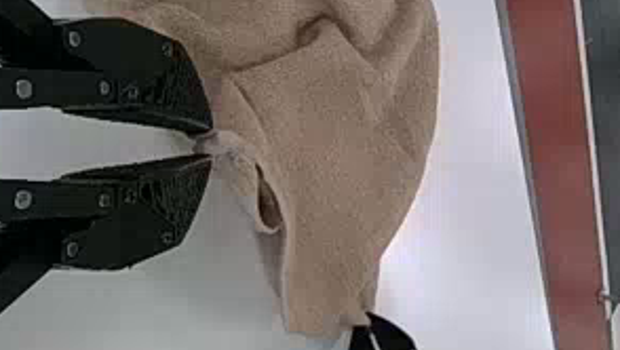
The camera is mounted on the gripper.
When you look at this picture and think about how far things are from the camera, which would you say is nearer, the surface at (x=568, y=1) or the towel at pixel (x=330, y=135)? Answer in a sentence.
Measured from the camera, the closer of the surface at (x=568, y=1) and the towel at pixel (x=330, y=135) is the towel at pixel (x=330, y=135).
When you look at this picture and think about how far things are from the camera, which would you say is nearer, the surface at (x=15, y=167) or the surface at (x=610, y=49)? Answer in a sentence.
Measured from the camera, the closer of the surface at (x=15, y=167) and the surface at (x=610, y=49) is the surface at (x=15, y=167).
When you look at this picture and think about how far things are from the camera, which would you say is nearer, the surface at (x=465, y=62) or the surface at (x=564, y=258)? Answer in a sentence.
Measured from the camera, the closer of the surface at (x=465, y=62) and the surface at (x=564, y=258) is the surface at (x=465, y=62).
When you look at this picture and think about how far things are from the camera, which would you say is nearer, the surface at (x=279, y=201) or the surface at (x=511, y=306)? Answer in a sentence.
Measured from the camera, the closer of the surface at (x=279, y=201) and the surface at (x=511, y=306) is the surface at (x=279, y=201).
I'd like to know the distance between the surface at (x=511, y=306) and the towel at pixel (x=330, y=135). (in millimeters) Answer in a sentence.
A string stretched from the surface at (x=511, y=306) to the towel at pixel (x=330, y=135) would measure 447 mm.
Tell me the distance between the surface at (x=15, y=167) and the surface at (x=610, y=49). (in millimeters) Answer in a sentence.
Measured in 3D, the distance from the surface at (x=15, y=167) to the surface at (x=610, y=49) is 3702 mm.
